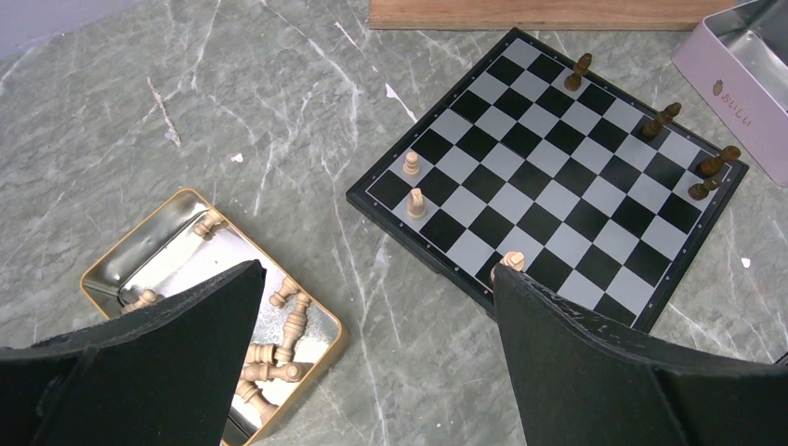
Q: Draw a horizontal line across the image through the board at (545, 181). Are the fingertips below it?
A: yes
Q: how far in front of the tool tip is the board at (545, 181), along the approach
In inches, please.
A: approximately 7.7 in
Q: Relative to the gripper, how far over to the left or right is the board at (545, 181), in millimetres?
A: 151 mm right
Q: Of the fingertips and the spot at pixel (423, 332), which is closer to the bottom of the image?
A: the spot at pixel (423, 332)
